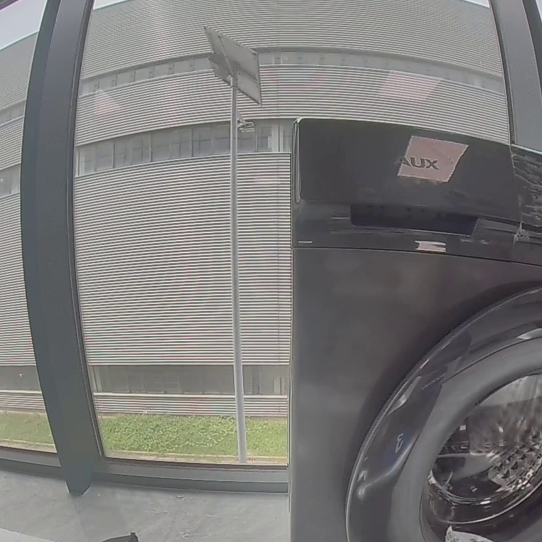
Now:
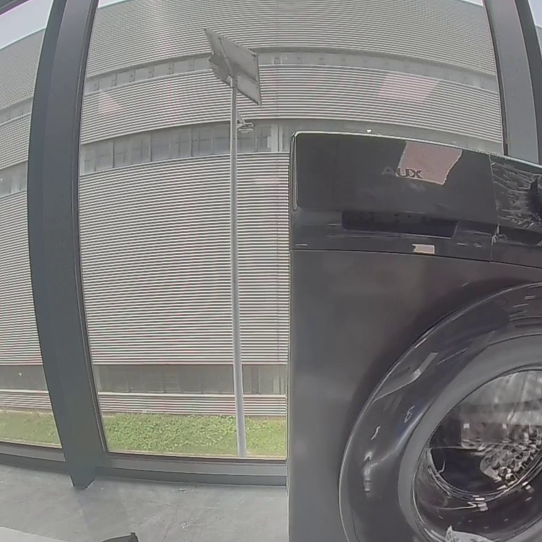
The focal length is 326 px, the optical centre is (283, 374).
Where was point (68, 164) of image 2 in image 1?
[62, 164]
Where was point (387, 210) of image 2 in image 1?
[396, 205]
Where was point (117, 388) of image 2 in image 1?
[116, 388]
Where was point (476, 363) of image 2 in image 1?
[488, 368]
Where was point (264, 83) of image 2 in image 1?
[264, 83]
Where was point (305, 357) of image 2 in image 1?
[308, 361]
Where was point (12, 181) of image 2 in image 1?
[13, 181]
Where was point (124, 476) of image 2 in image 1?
[121, 483]
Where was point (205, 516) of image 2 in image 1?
[204, 522]
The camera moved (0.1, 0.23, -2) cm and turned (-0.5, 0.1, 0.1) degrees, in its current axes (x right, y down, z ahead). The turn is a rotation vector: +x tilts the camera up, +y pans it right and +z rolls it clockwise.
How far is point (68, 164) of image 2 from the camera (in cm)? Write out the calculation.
Match in image 1: (62, 164)
Lens distortion: too large to triangulate
Depth ≈ 80.1 cm
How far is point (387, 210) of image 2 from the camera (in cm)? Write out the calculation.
Match in image 1: (396, 205)
Lens distortion: too large to triangulate
Depth ≈ 28.4 cm
